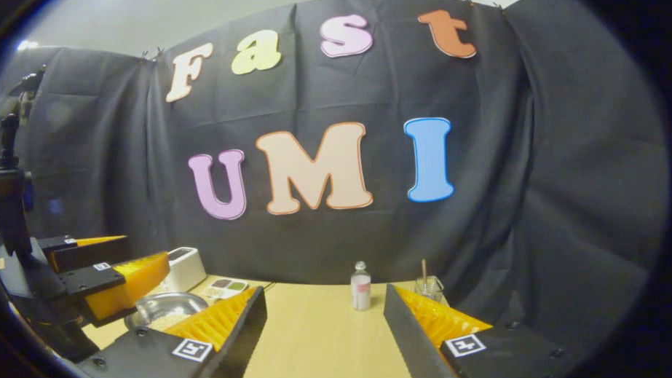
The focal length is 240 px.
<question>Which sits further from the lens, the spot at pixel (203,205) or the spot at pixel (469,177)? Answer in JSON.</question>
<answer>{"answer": "spot at pixel (203,205)"}</answer>
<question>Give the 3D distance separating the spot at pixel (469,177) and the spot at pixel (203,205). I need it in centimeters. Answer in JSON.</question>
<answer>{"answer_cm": 100.6}</answer>
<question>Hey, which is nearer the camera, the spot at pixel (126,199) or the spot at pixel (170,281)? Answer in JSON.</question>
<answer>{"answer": "spot at pixel (170,281)"}</answer>
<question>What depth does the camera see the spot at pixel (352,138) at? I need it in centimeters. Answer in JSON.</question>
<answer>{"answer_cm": 73.5}</answer>
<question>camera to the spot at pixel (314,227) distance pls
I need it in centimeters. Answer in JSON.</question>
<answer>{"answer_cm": 80.4}</answer>
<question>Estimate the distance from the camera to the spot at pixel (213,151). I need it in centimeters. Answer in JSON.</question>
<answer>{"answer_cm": 81.0}</answer>
